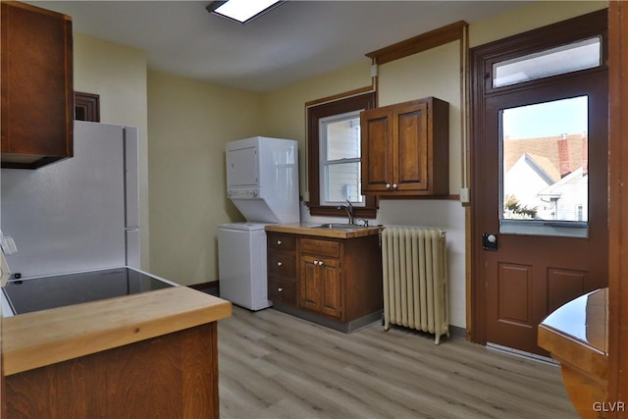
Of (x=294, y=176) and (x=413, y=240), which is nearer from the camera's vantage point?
(x=413, y=240)

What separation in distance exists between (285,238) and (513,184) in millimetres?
2096

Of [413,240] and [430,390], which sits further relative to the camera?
[413,240]

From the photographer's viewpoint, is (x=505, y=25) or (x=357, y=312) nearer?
(x=505, y=25)

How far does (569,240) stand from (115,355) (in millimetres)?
2730

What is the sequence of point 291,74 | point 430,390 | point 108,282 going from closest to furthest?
point 108,282 < point 430,390 < point 291,74

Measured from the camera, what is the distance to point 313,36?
3221mm

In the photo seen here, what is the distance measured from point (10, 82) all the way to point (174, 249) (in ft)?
11.2

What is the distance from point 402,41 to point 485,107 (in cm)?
96

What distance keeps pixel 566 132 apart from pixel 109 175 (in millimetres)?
2895

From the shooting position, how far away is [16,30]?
3.36 ft

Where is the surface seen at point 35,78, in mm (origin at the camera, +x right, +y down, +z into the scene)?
(-766, -359, 1048)

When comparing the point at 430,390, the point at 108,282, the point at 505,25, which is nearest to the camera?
the point at 108,282

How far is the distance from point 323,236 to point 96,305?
239cm

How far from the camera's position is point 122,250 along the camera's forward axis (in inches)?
85.0

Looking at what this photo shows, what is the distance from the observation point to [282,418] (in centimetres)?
206

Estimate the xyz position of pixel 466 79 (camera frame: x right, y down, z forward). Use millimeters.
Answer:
(1211, -1028, 3020)

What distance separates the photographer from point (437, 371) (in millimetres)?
2564

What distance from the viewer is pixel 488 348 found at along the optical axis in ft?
9.53

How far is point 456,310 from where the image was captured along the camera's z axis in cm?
315

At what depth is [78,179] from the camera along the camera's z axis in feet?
6.58

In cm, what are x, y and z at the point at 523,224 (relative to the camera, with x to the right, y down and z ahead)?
(153, 11, 278)

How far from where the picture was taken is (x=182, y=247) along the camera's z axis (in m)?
4.30
